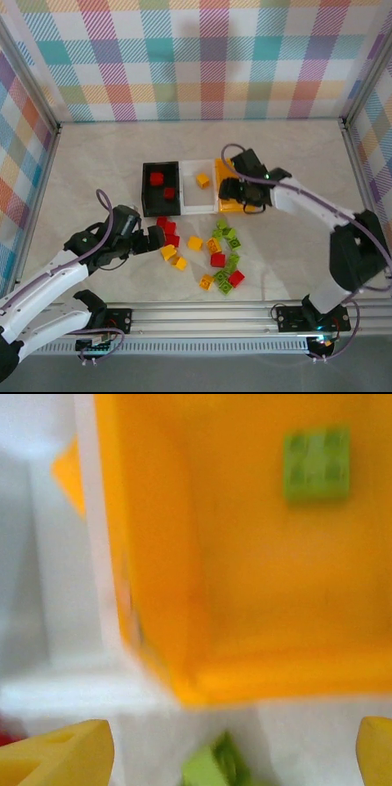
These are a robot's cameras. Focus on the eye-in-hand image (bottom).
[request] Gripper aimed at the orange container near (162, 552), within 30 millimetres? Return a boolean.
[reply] False
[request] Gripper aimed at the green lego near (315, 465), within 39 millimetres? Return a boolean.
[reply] False
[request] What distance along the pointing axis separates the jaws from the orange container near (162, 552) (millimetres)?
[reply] Around 83 millimetres forward.
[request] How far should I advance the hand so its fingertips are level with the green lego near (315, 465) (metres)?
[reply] Close to 0.110 metres.
